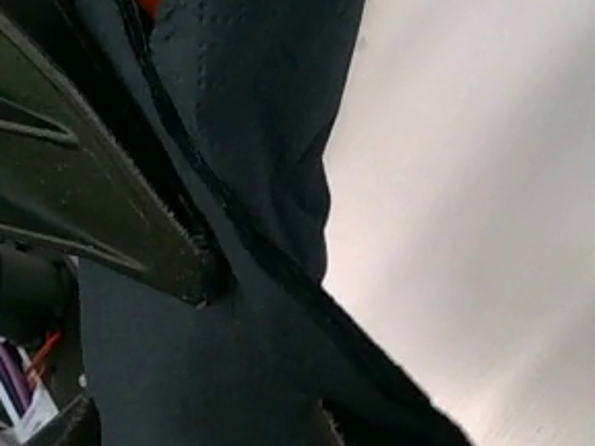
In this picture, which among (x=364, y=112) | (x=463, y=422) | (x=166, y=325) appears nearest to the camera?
(x=166, y=325)

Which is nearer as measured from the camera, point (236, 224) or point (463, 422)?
point (236, 224)

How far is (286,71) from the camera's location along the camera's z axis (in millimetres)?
122

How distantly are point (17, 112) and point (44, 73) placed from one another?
0.054ft

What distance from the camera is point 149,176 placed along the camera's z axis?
13.6cm

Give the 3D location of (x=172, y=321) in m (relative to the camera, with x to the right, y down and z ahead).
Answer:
(-0.024, 0.019, 0.153)

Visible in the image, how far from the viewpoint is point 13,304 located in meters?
0.518

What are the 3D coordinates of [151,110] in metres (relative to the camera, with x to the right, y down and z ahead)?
(-0.024, -0.018, 0.134)

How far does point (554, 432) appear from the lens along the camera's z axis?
345 mm

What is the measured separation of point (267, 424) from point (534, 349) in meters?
0.242

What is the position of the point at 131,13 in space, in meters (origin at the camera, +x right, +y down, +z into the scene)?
(-0.026, -0.032, 0.125)

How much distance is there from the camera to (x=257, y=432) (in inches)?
5.88

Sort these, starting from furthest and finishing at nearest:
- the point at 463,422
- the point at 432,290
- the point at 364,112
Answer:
the point at 364,112 > the point at 432,290 > the point at 463,422

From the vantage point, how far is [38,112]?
146mm

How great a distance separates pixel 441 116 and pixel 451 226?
0.061 meters

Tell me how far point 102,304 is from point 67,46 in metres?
0.057

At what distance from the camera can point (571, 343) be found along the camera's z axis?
1.162ft

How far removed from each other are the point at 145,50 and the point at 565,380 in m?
0.279

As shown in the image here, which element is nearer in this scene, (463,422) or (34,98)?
(34,98)

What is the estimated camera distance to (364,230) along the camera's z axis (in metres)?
0.436

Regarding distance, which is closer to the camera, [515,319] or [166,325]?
[166,325]

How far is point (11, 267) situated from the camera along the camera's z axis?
519 millimetres

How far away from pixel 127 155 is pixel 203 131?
2.0 cm
